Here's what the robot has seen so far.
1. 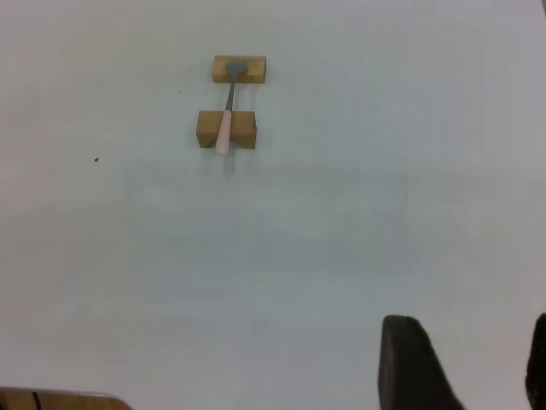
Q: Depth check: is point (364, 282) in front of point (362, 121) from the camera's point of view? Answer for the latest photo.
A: yes
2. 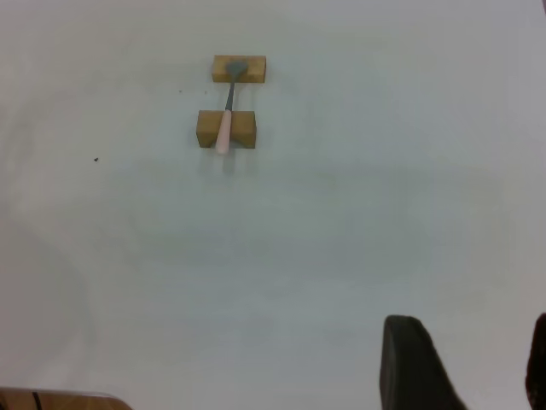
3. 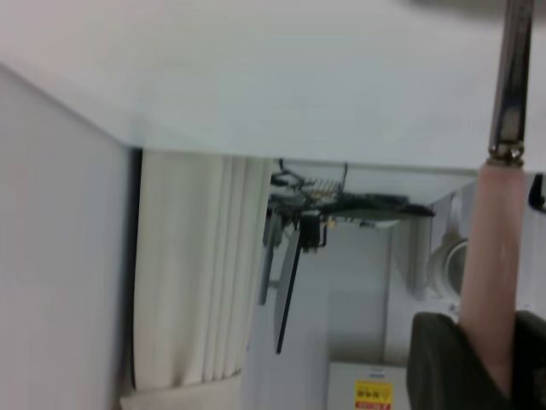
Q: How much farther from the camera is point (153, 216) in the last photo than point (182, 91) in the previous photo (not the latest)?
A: 5.7 inches
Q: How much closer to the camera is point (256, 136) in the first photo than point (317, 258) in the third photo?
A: 95.0 inches
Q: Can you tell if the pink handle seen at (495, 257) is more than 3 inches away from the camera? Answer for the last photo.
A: yes
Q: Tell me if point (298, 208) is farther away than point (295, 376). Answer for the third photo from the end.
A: yes
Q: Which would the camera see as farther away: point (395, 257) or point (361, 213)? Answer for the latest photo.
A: point (395, 257)
